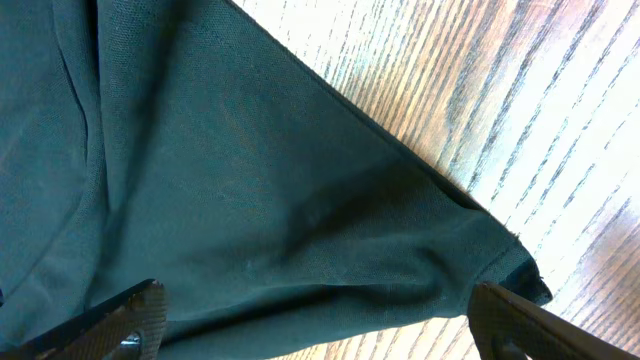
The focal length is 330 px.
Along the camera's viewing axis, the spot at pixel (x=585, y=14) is 11 centimeters out.
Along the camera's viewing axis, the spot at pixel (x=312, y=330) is 19 centimeters out.
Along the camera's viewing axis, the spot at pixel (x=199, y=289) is 20 centimeters out.
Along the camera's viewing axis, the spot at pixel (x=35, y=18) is 15 centimeters out.
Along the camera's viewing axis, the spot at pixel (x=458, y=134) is 14 centimeters out.
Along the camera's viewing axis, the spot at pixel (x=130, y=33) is 13 centimeters out.
